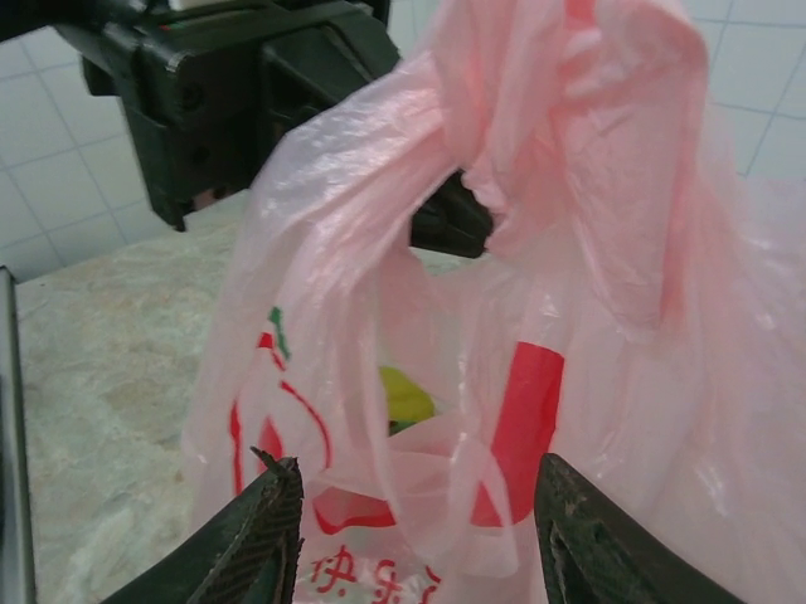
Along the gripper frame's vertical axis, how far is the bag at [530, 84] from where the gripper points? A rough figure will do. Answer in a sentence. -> The TCP, moving up or down in the gripper's own frame to center on the bag at [530, 84], needs to go 7 cm up.
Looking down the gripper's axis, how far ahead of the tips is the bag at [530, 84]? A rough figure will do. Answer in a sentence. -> The forward distance from the fingertips along the gripper's pointing direction to the bag at [530, 84] is 5 cm.
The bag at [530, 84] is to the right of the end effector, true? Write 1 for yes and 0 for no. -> 1
